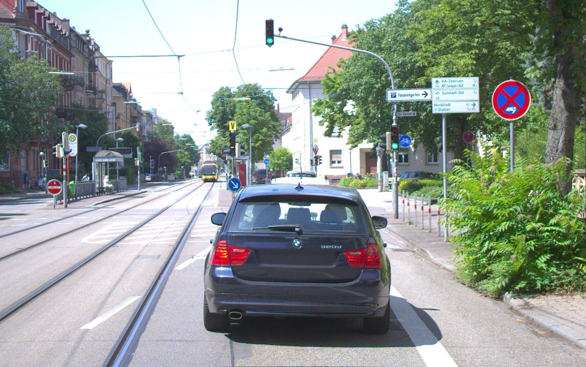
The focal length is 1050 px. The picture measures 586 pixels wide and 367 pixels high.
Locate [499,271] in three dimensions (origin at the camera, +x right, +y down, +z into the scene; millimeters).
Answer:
(2717, 1180, 13638)

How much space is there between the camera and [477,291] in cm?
1421

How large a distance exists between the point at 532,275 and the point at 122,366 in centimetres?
651

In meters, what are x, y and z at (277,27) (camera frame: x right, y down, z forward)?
(-0.43, -4.92, 34.06)

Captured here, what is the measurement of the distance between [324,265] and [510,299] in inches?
195

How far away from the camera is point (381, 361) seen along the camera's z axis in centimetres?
872

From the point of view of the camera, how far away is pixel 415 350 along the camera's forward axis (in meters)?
9.25

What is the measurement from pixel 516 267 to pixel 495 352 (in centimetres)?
437

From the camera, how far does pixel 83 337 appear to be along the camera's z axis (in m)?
9.77

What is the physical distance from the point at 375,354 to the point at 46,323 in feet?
11.9

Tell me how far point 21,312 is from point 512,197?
23.8 feet

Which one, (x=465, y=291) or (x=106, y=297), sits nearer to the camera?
(x=106, y=297)

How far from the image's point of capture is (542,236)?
13421 mm

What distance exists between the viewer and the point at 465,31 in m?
41.1

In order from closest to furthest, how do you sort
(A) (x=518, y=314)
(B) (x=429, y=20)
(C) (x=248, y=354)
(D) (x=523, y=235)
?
1. (C) (x=248, y=354)
2. (A) (x=518, y=314)
3. (D) (x=523, y=235)
4. (B) (x=429, y=20)

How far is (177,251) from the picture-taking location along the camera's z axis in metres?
20.1

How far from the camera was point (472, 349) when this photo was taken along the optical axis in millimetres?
9498

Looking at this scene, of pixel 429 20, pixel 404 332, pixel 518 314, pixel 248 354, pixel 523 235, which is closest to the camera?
pixel 248 354

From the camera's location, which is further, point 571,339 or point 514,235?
point 514,235

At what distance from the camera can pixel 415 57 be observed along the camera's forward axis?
51.5 metres

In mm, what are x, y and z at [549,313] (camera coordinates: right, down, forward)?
(2997, 1541, 12106)

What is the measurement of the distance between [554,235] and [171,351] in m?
6.19

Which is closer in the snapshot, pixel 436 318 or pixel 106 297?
pixel 436 318
